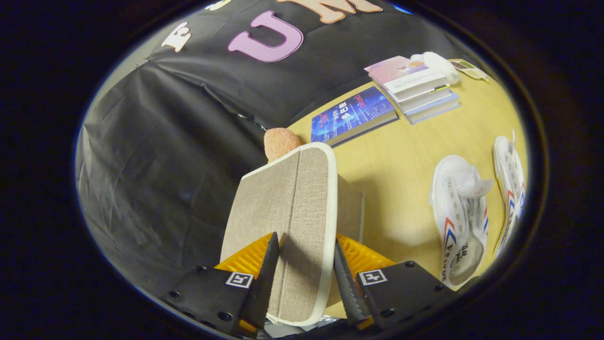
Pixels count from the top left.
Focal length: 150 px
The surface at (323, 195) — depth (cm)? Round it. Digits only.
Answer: 15
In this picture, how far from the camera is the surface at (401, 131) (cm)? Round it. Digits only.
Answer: 29
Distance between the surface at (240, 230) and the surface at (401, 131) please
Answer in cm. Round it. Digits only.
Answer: 39
